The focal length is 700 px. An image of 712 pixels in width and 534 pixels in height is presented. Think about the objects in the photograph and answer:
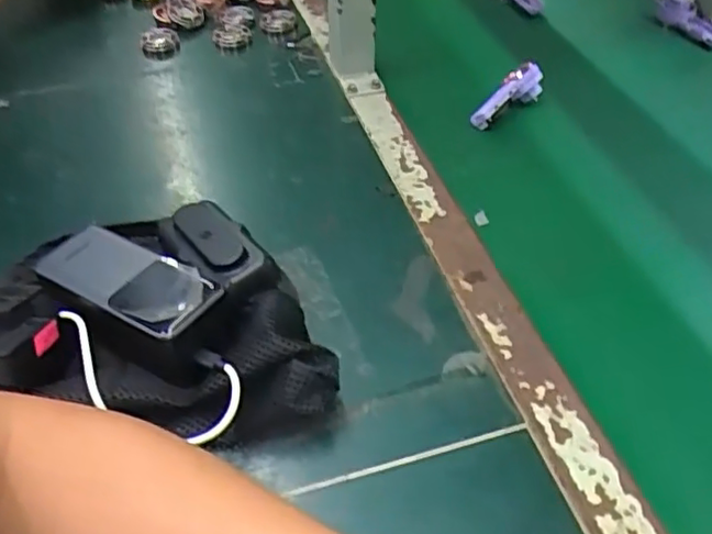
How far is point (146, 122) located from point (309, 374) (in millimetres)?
325

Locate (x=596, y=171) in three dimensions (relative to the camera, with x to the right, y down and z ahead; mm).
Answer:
(211, -83, 612)

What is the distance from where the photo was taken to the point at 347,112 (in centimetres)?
63.7

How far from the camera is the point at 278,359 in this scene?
40.7cm

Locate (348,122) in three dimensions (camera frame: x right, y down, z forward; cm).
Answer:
(-0.6, -13.0, 62.7)

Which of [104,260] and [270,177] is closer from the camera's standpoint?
[104,260]

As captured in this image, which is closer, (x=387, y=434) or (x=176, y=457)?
(x=176, y=457)

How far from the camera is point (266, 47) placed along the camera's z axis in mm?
701

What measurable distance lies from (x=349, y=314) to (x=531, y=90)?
0.321m

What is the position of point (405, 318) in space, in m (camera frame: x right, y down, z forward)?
(0.034, 0.035, 0.476)

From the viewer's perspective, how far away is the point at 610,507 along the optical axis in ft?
1.273

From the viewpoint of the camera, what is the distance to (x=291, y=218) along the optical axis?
542mm

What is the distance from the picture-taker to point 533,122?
657 mm

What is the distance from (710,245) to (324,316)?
1.037ft

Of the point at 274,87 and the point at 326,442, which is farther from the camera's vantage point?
the point at 274,87

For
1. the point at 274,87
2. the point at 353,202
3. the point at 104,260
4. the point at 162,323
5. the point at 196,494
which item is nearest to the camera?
the point at 196,494

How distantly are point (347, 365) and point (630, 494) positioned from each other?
182mm

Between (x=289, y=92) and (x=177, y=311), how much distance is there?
1.029 feet

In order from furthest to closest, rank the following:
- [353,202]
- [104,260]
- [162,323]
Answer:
[353,202], [104,260], [162,323]

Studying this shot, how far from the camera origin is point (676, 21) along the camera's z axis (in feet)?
2.610

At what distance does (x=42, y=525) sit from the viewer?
317mm

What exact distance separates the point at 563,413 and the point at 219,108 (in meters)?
0.422

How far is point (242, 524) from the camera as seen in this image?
31.2 cm
